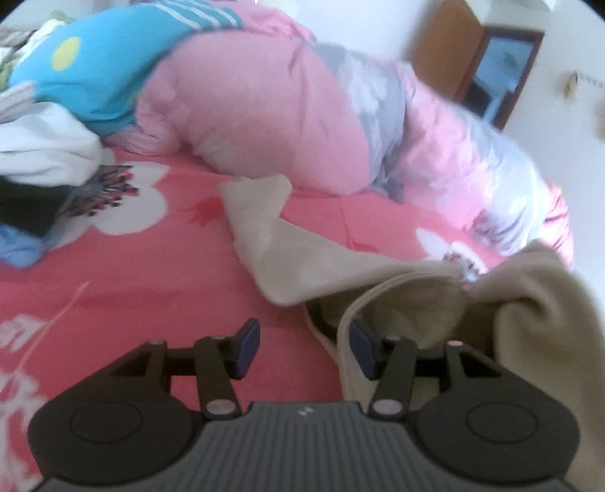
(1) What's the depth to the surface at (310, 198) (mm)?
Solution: About 436 millimeters from the camera.
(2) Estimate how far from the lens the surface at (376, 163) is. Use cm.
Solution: Its depth is about 49 centimeters.
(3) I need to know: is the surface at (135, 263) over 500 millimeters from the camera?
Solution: no
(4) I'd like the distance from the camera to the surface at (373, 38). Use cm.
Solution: I'd estimate 186 centimeters.
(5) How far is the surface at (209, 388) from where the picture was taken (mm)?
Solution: 66 millimeters or so.
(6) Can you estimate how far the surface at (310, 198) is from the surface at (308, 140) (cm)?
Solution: 9 centimeters or so.
